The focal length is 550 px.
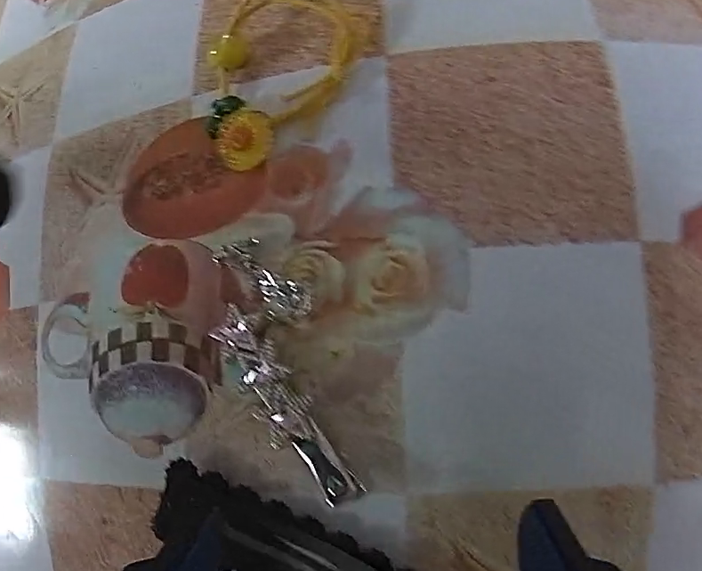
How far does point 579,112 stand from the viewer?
14.5 cm

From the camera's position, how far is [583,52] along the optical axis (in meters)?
0.147

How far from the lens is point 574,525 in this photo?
0.412 ft

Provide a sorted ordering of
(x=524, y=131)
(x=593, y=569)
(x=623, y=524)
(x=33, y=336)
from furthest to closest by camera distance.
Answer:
(x=33, y=336) > (x=524, y=131) > (x=623, y=524) > (x=593, y=569)

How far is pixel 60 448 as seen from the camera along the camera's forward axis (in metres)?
0.172

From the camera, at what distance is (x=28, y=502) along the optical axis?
0.173 metres

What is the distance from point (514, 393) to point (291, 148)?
0.318 feet

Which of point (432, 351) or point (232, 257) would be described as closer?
point (432, 351)

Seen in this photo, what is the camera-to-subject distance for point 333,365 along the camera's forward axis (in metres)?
0.150

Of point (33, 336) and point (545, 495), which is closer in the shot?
point (545, 495)

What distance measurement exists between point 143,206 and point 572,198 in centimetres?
13.5

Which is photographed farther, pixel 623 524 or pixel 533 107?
pixel 533 107

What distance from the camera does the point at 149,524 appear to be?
0.157 metres

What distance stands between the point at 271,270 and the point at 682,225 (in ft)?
0.388

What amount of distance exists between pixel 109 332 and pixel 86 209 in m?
0.048

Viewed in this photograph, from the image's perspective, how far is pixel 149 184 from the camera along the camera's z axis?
17.8cm

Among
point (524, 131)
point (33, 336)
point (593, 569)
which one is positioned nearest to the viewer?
point (593, 569)

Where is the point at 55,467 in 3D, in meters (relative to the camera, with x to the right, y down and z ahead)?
(-0.109, 0.062, 0.171)

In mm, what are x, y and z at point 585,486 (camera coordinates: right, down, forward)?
(61, 51, 127)

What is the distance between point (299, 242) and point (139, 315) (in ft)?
0.194

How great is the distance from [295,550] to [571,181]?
12.8cm

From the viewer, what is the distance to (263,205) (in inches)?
6.46

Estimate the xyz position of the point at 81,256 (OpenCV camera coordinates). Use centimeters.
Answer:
(-9.7, -1.3, 18.1)
